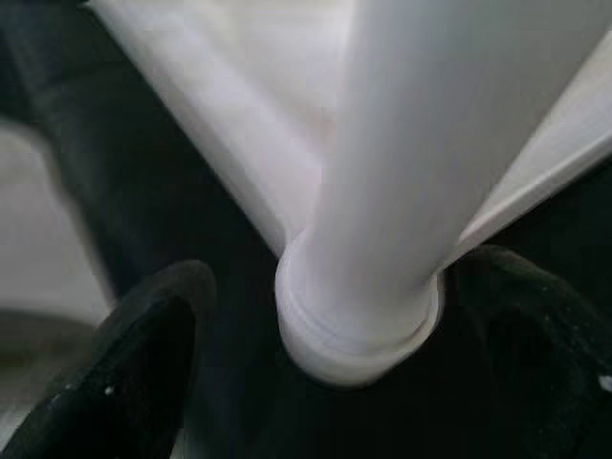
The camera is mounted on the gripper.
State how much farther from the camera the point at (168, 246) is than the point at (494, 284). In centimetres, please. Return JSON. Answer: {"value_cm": 8.8}
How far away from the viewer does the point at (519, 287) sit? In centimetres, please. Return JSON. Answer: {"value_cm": 7.7}
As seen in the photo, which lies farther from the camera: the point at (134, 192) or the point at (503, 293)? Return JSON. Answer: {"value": "point at (134, 192)"}
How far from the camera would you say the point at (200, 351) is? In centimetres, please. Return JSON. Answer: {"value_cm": 8.5}
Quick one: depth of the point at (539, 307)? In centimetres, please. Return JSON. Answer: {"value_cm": 7.1}
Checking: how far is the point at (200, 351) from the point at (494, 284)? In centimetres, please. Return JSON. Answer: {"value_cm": 6.5}
